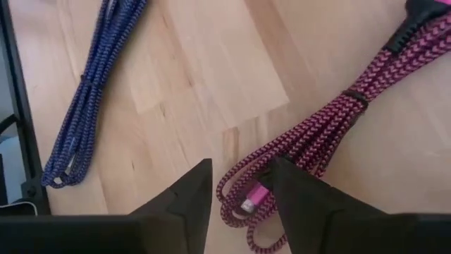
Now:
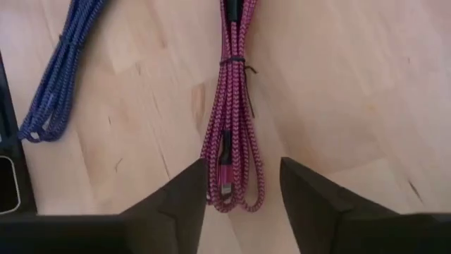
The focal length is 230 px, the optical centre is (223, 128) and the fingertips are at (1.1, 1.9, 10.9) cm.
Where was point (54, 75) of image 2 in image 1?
[76, 119]
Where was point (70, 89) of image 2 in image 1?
[91, 132]
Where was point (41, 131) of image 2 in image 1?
[63, 176]
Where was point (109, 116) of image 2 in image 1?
[132, 160]
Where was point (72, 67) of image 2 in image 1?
[94, 108]
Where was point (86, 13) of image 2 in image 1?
[107, 51]
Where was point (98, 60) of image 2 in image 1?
[119, 98]
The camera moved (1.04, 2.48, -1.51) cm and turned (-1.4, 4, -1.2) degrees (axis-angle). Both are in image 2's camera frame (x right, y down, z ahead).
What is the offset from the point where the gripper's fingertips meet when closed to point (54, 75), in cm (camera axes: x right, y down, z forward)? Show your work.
Same point in image 1: (76, 119)
Lens distortion: small
Corrected for the turn = (76, 119) rotated by (1.4, -4, 1.2) degrees = (52, 109)
Disparity in y = 109 − 75 = 34 px
Pixels from centre = 109 − 128 = -19 px
Depth = (focal length × move down − pixels from centre × move ahead) ÷ disparity = (230 × 2.48 − (-19) × (-1.51)) ÷ 34 = (570.4 − 28.69) ÷ 34 = 541.71 ÷ 34 = 15.9 cm
Right of the camera = (x − centre x) × depth ÷ focal length = (54 − 223) × 15.9 ÷ 230 = -11.7 cm
Down from the camera = (y − centre y) × depth ÷ focal length = (75 − 128) × 15.9 ÷ 230 = -3.7 cm
Offset = (right, down, depth) − fingertips = (-11.7, -3.7, 15.9) − (1.1, 1.9, 10.9) = (-12.8, -5.6, 5.0) cm
Would the fingertips close on that exact spot? no
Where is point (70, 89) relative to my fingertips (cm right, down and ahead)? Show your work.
Same point in image 1: (91, 132)
Lens distortion: small
Corrected for the turn = (91, 132) rotated by (1.4, -4, 1.2) degrees = (69, 123)
Disparity in y = 123 − 89 = 34 px
Pixels from centre = 123 − 128 = -5 px
Depth = (focal length × move down − pixels from centre × move ahead) ÷ disparity = (230 × 2.48 − (-5) × (-1.51)) ÷ 34 = (570.4 − 7.55) ÷ 34 = 562.85 ÷ 34 = 16.6 cm
Right of the camera = (x − centre x) × depth ÷ focal length = (70 − 223) × 16.6 ÷ 230 = -11.0 cm
Down from the camera = (y − centre y) × depth ÷ focal length = (89 − 128) × 16.6 ÷ 230 = -2.8 cm
Offset = (right, down, depth) − fingertips = (-11.0, -2.8, 16.6) − (1.1, 1.9, 10.9) = (-12.1, -4.7, 5.7) cm
Would the fingertips close on that exact spot? no
